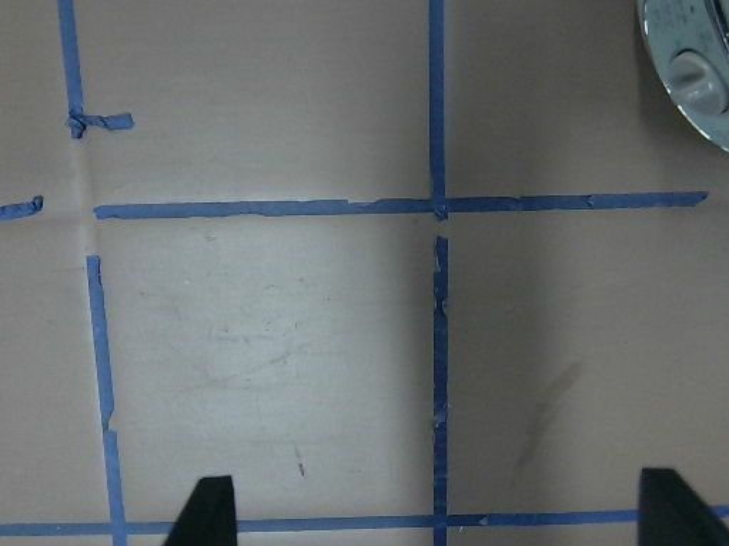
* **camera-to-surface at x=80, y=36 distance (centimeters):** 42.6
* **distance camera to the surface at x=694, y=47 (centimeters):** 33.5
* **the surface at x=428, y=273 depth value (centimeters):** 45.8
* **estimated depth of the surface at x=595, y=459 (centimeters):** 48.7
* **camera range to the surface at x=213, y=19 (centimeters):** 42.2
